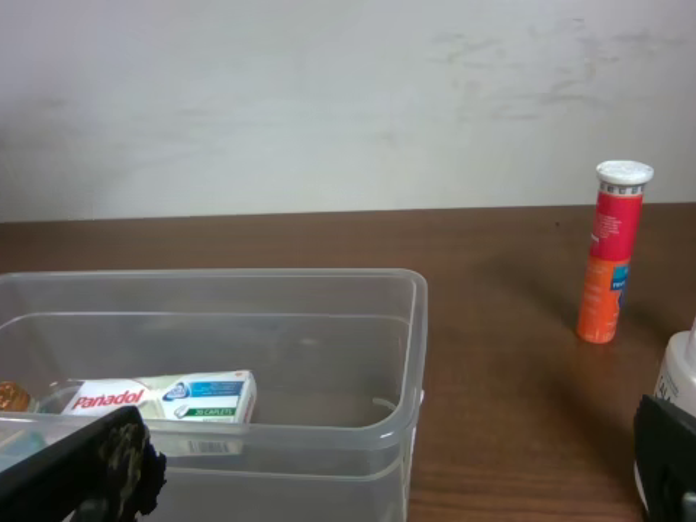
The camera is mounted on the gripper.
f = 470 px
Along the optical axis, what's the offset from the spot at pixel (x=64, y=445) to the container located at (x=202, y=279)?
9.8 inches
Compute the depth of the tube located at (x=612, y=253) in camera coordinates.
12.7 inches
I want to know how far the spot at pixel (x=489, y=108) is from the camera.
22.3 inches
What distance separates the spot at pixel (x=457, y=184) from the camera?
24.4 inches
what's the real distance the container located at (x=202, y=279) to the tube located at (x=612, y=253)
11.2 inches
Which is closest to the camera between the spot at pixel (x=672, y=264) and the spot at pixel (x=306, y=115)?
the spot at pixel (x=672, y=264)
Estimate the camera's range to the spot at pixel (x=454, y=205).
25.0 inches
